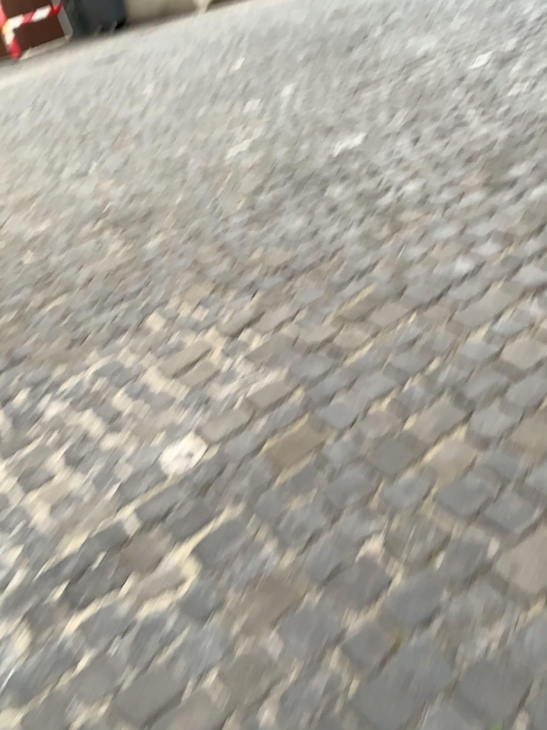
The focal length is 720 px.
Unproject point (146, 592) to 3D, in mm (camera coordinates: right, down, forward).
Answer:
(-319, 571, 1849)

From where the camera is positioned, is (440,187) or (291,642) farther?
(440,187)

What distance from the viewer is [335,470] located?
6.58 ft

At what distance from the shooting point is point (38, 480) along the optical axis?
2.43 metres

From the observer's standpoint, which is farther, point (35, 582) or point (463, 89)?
point (463, 89)

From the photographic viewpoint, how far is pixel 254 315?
2.85 meters

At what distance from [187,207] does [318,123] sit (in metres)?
1.32

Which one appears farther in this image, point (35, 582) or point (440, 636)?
point (35, 582)

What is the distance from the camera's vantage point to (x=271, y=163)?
4.42 metres

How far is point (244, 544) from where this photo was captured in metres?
1.88

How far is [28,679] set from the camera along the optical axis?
5.73ft

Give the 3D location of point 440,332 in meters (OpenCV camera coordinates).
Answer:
(0.55, -0.11, 2.38)

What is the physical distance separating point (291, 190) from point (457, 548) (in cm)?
261

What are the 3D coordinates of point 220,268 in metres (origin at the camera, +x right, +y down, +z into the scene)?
(-0.24, -0.44, 3.32)

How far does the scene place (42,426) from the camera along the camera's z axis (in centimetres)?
271

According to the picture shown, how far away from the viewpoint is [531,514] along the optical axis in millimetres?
1686

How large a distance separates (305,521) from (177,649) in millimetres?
440

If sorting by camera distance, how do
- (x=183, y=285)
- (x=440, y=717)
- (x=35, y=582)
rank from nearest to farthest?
(x=440, y=717) < (x=35, y=582) < (x=183, y=285)

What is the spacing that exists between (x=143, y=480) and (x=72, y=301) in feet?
5.12

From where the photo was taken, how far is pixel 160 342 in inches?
115

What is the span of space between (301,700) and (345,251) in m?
1.99

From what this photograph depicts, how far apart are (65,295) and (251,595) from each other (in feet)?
7.55

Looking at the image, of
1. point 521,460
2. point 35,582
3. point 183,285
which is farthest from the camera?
point 183,285
